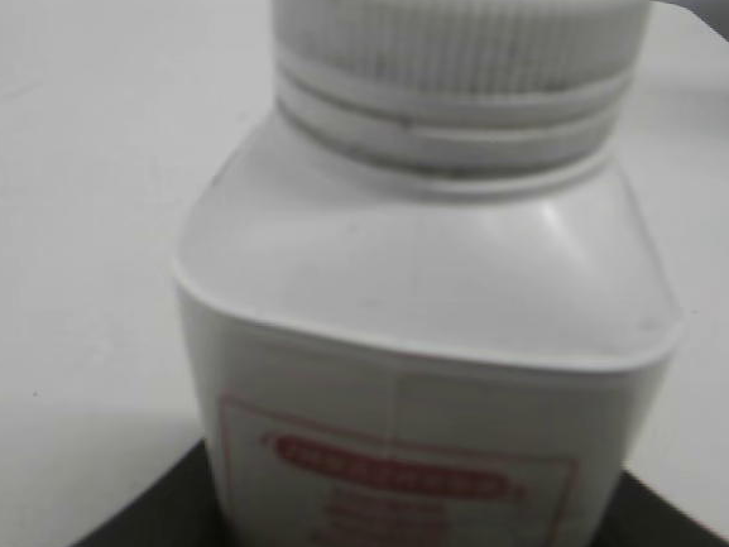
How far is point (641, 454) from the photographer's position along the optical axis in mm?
161

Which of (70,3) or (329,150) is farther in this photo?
(70,3)

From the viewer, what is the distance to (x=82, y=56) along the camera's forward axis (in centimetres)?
35.6

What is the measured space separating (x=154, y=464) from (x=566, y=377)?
0.112 metres

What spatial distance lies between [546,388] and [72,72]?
298mm

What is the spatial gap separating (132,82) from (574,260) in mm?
245

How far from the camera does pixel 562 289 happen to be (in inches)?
8.36

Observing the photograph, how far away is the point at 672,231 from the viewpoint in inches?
9.51

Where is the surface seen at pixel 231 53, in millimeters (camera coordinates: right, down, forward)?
(-80, -132, 373)

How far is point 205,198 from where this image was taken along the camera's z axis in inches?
9.65

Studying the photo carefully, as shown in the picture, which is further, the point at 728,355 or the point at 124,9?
the point at 124,9

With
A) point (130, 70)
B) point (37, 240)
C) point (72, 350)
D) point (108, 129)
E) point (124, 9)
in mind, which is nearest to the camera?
point (72, 350)

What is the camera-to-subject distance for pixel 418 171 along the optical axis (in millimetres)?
283

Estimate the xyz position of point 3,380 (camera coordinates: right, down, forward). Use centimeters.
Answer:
(-9.6, 2.9, 17.0)

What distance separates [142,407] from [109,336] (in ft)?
0.100

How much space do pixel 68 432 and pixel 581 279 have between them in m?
0.166

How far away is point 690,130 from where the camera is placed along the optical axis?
31.6cm

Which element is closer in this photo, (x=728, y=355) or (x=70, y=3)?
(x=728, y=355)

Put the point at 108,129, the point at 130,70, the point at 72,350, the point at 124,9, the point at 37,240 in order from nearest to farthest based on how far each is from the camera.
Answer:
1. the point at 72,350
2. the point at 37,240
3. the point at 108,129
4. the point at 130,70
5. the point at 124,9

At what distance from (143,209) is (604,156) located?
222 mm

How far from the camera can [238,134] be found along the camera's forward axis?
29.1cm

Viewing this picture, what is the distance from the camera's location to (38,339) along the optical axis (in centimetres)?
18.2

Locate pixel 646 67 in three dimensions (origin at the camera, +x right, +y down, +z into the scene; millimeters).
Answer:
(177, -130, 387)
